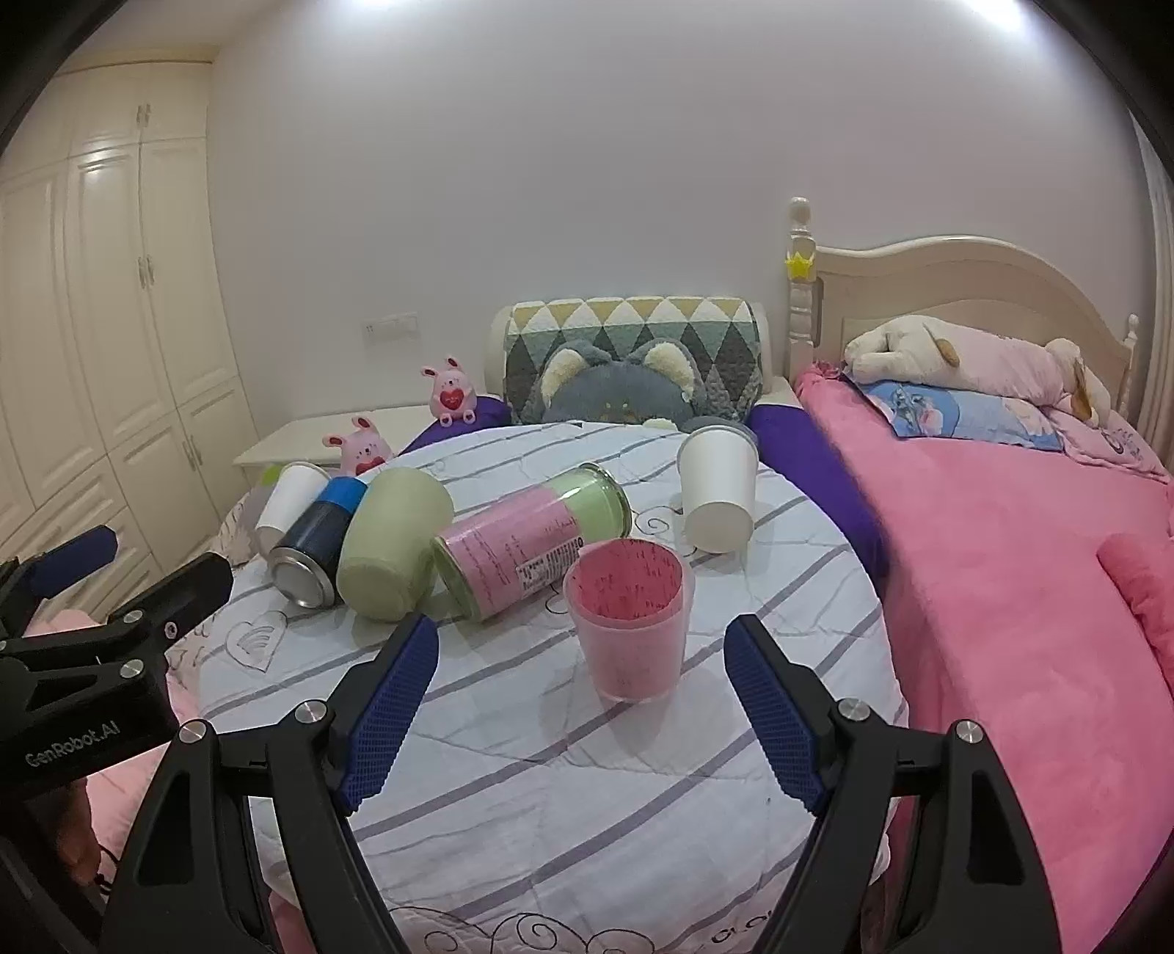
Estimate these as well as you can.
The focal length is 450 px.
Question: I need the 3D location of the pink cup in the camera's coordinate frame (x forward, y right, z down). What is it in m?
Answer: [0.251, 0.029, 0.050]

